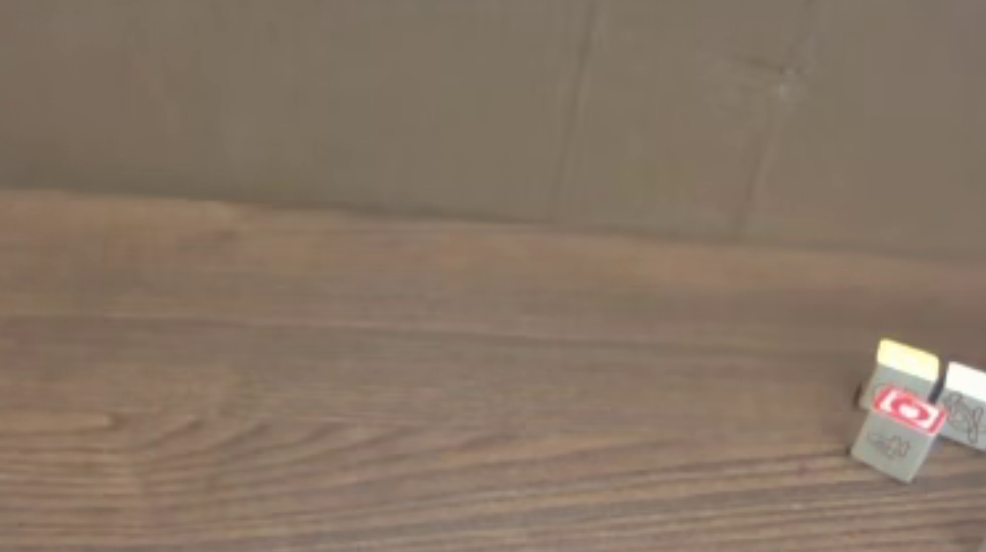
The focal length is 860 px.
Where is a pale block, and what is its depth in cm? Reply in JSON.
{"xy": [974, 392], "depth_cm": 43.7}
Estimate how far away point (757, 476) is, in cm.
40.2
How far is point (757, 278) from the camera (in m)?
0.59
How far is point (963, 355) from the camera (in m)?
0.53
